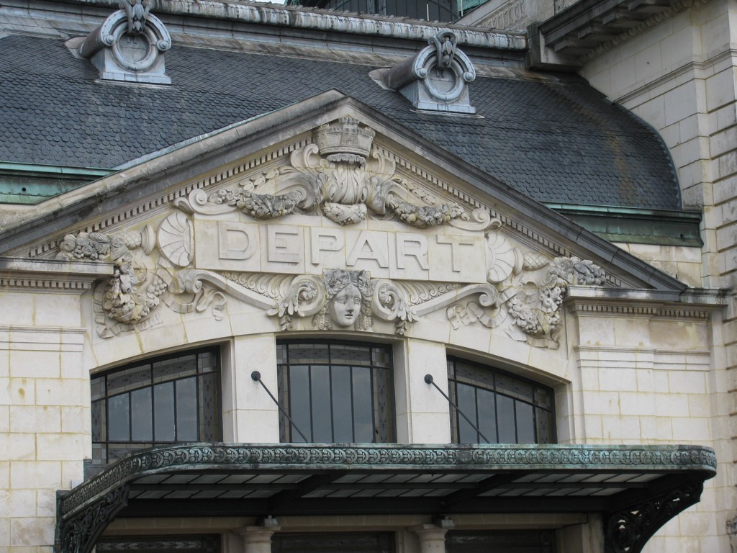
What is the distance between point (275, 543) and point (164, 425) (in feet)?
8.74

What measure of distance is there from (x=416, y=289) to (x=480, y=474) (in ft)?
12.9

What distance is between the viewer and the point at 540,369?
28688 mm

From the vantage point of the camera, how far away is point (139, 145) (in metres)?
27.8

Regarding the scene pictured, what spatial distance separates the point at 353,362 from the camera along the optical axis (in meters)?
27.9

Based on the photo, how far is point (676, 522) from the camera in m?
29.5

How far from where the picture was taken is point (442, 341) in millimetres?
27969

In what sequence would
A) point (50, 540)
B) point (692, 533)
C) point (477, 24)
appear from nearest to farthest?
point (50, 540) → point (692, 533) → point (477, 24)

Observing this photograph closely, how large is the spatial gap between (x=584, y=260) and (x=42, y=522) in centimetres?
1047

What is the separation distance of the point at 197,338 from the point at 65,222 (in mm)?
2757

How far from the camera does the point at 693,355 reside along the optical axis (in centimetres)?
3028

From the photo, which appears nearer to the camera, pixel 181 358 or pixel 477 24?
pixel 181 358

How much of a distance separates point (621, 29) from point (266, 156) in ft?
32.1

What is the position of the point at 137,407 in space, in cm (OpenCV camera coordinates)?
(-364, 207, 2645)

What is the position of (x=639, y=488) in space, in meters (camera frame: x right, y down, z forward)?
(4.43, 3.46, 27.39)

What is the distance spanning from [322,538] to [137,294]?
5096 mm

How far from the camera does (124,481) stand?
22.7 meters

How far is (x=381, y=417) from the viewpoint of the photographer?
2800 cm

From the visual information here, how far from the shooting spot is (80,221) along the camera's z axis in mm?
25688

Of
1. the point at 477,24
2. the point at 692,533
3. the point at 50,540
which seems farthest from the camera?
the point at 477,24

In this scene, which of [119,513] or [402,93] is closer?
[119,513]

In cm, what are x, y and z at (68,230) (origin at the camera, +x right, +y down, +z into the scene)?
(-459, -71, 2564)
